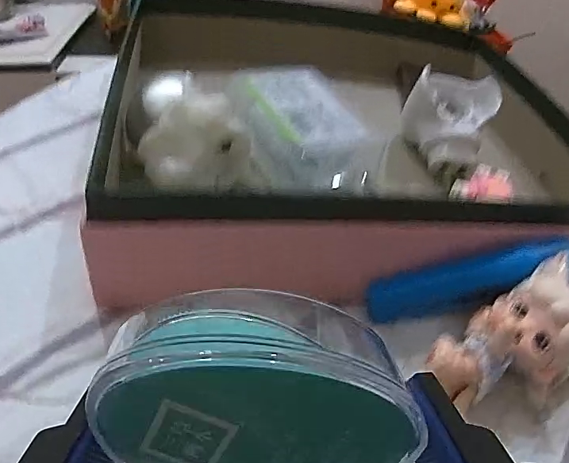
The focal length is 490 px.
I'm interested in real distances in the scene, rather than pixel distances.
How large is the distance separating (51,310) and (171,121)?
9.6cm

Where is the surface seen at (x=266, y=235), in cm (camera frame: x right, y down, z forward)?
(-0.6, 0.1, 17.4)

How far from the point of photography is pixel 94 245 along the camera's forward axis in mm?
164

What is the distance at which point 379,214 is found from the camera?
7.02 inches

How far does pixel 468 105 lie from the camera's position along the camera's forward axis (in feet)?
0.932

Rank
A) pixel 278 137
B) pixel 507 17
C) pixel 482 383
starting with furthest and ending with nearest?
pixel 507 17
pixel 278 137
pixel 482 383

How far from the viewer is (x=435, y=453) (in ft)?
0.296

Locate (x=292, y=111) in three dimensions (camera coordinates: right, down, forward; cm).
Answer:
(0.4, -6.3, 25.1)

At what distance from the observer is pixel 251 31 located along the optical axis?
344 mm

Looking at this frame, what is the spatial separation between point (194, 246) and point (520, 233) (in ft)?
0.449

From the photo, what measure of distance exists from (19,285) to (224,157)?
109 millimetres

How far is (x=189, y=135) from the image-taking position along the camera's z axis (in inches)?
8.26

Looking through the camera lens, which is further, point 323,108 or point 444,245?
point 323,108

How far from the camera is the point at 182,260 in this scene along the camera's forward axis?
0.575ft

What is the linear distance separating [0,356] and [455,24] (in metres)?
1.211

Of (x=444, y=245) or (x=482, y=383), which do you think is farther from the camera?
(x=444, y=245)

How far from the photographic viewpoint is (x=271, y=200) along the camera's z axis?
167mm
